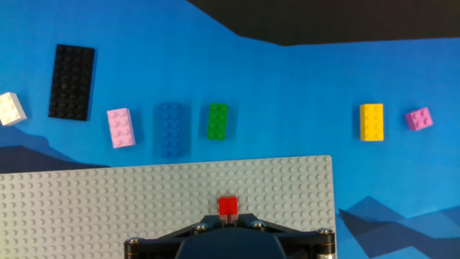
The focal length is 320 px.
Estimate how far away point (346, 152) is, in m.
0.297
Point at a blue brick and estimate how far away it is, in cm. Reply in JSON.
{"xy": [169, 108], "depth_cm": 29.2}
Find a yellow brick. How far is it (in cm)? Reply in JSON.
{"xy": [371, 111], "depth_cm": 29.0}
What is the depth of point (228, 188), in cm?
29.2
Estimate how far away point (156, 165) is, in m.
0.290
